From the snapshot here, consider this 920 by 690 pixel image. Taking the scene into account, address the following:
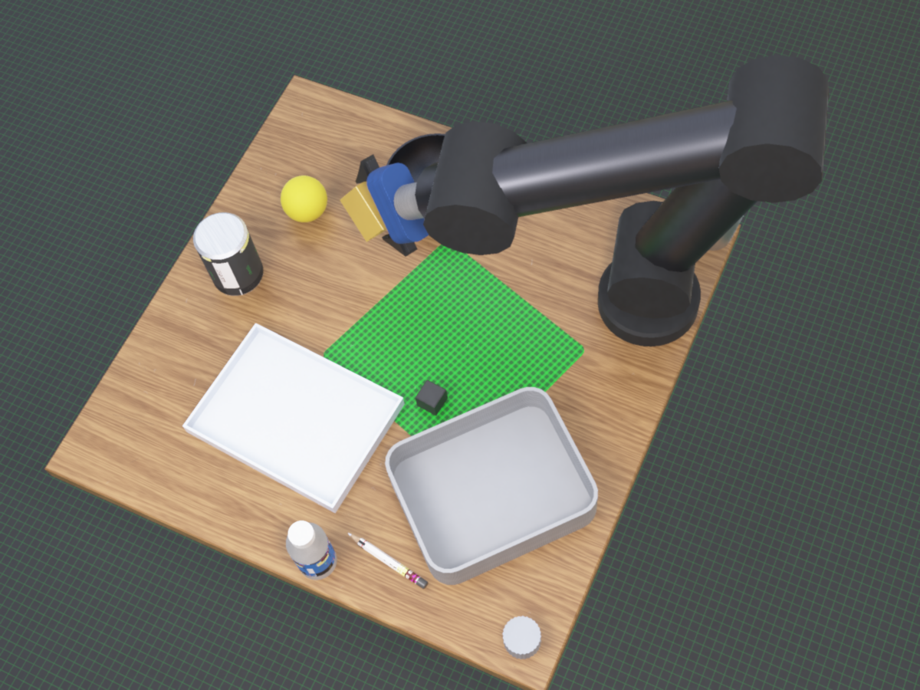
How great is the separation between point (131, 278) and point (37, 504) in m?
0.567

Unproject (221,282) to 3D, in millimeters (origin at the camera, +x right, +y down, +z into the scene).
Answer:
(-330, -87, 1678)

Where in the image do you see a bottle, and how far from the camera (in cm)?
[310,550], 144.2 cm

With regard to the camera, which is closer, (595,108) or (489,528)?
(489,528)

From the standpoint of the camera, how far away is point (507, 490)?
155.3cm

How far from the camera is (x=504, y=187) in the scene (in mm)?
1341

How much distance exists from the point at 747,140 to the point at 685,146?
71 mm

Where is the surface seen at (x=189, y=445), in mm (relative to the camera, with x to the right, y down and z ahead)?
(-361, 134, 1616)

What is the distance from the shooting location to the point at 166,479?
5.237 ft

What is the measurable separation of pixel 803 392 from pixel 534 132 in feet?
2.946

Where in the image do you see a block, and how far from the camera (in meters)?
(363, 211), 1.569 meters

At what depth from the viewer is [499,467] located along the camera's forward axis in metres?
1.567

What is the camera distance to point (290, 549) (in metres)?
1.449

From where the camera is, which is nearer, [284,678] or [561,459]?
[561,459]

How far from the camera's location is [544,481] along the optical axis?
1.555 meters

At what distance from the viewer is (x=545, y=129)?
9.618 feet

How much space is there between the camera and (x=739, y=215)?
1.379m

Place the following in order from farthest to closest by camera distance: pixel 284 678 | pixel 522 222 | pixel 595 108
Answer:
pixel 595 108
pixel 284 678
pixel 522 222

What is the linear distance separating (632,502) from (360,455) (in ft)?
3.432
